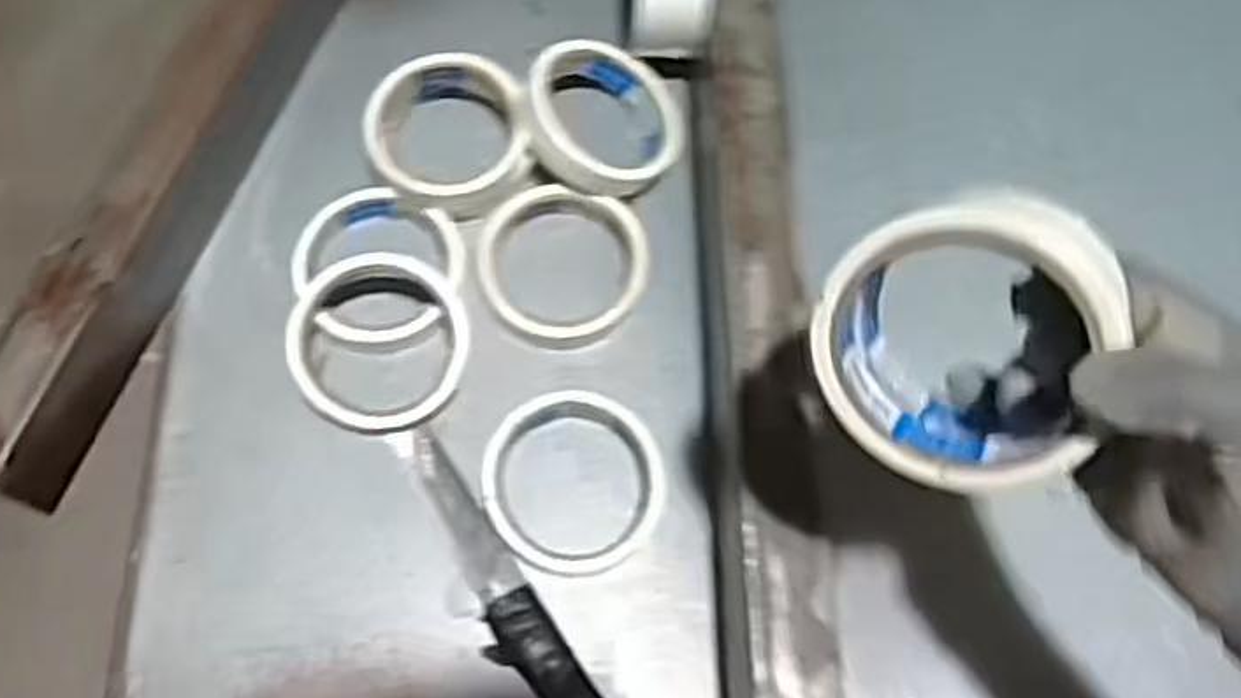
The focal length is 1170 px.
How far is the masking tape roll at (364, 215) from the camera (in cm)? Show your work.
Edge pixels: (288, 267), (464, 267)
Real size ~ 9.6 cm
Apparent size = 464 - 288 = 176 px
Depth = focal length * real size / apparent size = 1170 * 9.6 / 176 = 63.8 cm
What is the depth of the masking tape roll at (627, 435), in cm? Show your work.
Edge pixels: (480, 486), (668, 486)
Real size ~ 9.5 cm
Apparent size = 668 - 480 = 188 px
Depth = focal length * real size / apparent size = 1170 * 9.5 / 188 = 59.1 cm
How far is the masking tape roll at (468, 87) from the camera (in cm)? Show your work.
Edge pixels: (361, 133), (529, 133)
Real size ~ 9.6 cm
Apparent size = 529 - 361 = 168 px
Depth = focal length * real size / apparent size = 1170 * 9.6 / 168 = 66.9 cm
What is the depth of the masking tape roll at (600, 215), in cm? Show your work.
Edge pixels: (476, 266), (650, 266)
Real size ~ 9.5 cm
Apparent size = 650 - 476 = 174 px
Depth = focal length * real size / apparent size = 1170 * 9.5 / 174 = 63.9 cm
